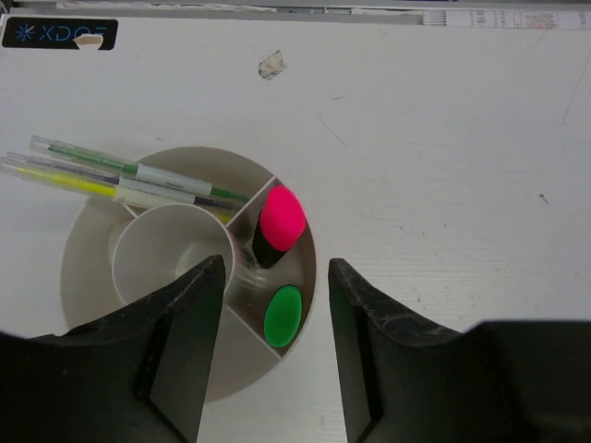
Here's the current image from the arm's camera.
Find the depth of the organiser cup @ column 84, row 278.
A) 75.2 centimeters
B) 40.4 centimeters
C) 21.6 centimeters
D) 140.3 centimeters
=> C
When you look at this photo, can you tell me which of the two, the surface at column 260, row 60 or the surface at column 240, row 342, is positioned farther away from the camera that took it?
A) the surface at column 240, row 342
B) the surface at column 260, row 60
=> B
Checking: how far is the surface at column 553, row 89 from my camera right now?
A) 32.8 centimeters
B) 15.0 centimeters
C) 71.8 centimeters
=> A
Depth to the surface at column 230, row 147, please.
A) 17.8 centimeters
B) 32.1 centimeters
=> B
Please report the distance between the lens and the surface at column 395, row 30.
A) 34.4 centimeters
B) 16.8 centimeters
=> A
